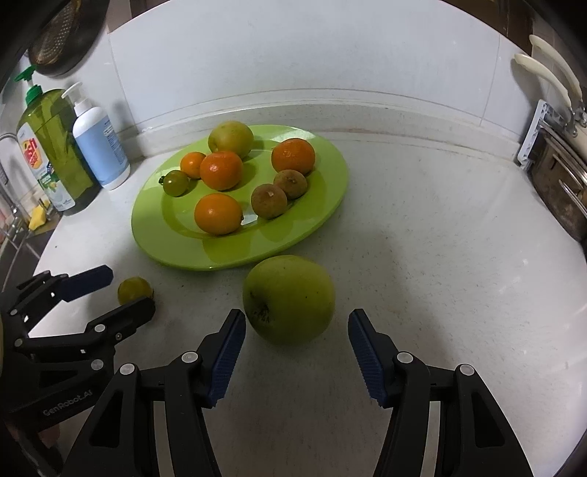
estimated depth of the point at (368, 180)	21.6 cm
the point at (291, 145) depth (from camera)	18.6 cm
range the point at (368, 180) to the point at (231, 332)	19.3 cm
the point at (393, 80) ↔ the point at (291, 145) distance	20.1 cm
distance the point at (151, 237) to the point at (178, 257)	4.4 cm
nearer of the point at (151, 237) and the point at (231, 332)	the point at (231, 332)
